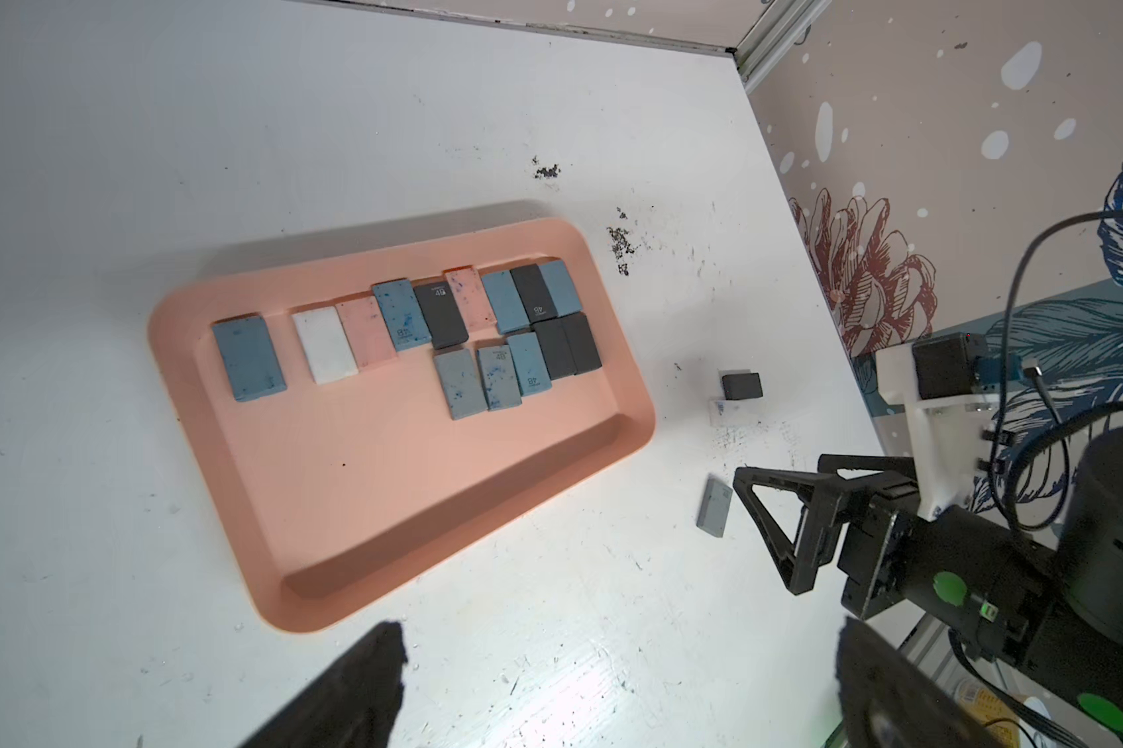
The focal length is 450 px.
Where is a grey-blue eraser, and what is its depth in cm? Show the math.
Location: (242, 337)
Endpoints: (237, 319), (261, 396)
Size in the image = √((261 - 237)² + (396 - 319)²) = 81 px
Physical size ≈ 4.6 cm
Distance from the camera = focal length × physical size / size in the image = 450 × 4.6 / 81 = 25.6 cm
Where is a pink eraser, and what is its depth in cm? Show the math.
Location: (362, 316)
Endpoints: (354, 299), (378, 363)
Size in the image = √((378 - 354)² + (363 - 299)²) = 68 px
Physical size ≈ 4.4 cm
Distance from the camera = focal length × physical size / size in the image = 450 × 4.4 / 68 = 29.1 cm
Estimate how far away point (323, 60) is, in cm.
33.6
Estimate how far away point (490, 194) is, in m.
0.379
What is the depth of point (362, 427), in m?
0.294
